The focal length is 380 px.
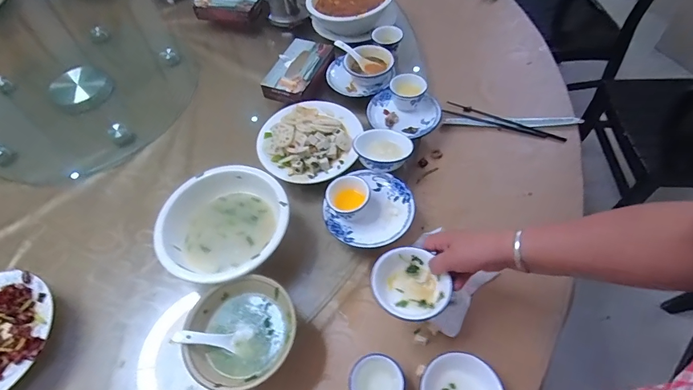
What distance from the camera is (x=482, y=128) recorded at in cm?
84.1

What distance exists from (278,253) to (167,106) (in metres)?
0.838

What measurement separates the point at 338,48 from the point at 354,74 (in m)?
0.087

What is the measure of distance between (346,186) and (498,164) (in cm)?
34.7

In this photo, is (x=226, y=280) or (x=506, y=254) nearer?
(x=506, y=254)

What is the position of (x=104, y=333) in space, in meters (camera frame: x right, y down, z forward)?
(-0.408, 0.233, 0.643)

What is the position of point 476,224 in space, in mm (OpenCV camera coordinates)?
(248, 57, 727)

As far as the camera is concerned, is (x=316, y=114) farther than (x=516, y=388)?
Yes

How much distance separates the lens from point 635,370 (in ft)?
3.912

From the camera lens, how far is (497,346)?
1.954ft

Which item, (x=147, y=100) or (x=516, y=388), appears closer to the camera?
(x=516, y=388)

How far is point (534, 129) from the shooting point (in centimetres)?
82.2

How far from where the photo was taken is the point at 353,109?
84.9 centimetres

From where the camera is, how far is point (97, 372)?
60.4 centimetres

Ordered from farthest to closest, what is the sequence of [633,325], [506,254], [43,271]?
[633,325]
[43,271]
[506,254]

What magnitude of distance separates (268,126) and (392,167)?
28.4cm

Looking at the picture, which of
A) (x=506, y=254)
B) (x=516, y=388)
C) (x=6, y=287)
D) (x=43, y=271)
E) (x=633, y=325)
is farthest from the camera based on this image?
(x=633, y=325)

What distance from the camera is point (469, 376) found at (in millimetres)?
563

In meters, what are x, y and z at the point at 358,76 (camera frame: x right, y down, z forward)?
(0.028, -0.269, 0.862)

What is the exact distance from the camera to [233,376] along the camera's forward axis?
529 mm

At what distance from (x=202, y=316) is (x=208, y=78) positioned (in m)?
0.701

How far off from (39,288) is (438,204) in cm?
72.1

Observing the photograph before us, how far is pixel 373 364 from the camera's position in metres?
0.579
